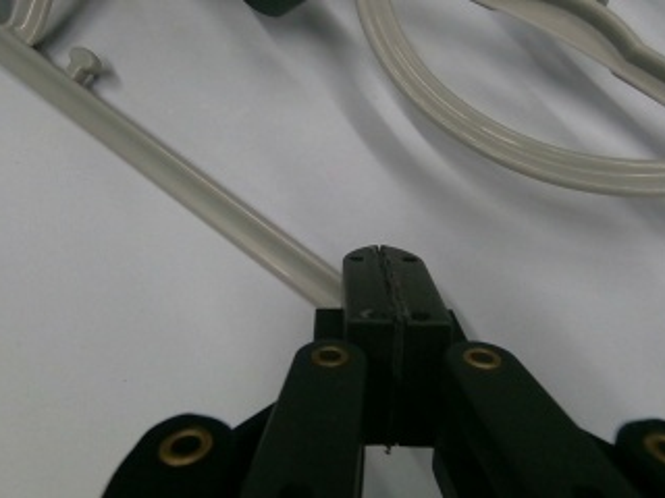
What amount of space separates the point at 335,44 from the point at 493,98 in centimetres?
5.8

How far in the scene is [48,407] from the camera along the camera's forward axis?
0.403 feet

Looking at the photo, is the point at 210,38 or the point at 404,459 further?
the point at 210,38

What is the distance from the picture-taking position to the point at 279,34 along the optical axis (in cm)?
16.3

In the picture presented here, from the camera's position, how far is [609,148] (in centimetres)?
13.6

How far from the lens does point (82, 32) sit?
0.17 m

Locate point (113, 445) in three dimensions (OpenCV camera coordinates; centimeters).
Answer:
(-5.8, 5.2, 11.9)

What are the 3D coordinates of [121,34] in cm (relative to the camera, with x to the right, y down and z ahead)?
(-7.8, -8.0, 16.7)

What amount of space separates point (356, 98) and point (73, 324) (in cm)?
11.2

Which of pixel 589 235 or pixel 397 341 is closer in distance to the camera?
pixel 397 341

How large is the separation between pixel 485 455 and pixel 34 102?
18.1cm

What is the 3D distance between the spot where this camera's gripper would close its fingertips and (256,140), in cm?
6.5

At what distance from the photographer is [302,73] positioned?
0.16m

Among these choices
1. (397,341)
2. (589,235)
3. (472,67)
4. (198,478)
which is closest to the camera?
(198,478)

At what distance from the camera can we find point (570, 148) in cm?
13.7

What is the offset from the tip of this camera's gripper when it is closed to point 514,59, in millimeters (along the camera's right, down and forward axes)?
(52, -70, 39)

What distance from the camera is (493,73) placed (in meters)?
0.15

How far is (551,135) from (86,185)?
149mm

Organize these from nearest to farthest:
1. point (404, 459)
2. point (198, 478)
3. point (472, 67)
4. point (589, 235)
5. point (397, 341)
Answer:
1. point (198, 478)
2. point (397, 341)
3. point (404, 459)
4. point (589, 235)
5. point (472, 67)

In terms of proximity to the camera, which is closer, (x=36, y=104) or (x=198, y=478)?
(x=198, y=478)

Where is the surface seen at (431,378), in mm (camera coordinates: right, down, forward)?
(16, 22, 75)

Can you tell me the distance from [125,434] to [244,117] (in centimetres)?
10.2

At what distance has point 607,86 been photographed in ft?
0.48

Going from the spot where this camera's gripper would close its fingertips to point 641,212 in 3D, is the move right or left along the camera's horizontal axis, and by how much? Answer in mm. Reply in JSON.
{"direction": "right", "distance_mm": 81}

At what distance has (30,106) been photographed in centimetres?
15.9

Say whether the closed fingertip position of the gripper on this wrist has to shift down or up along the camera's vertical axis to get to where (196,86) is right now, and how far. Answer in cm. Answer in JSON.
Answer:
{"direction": "up", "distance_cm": 6.3}
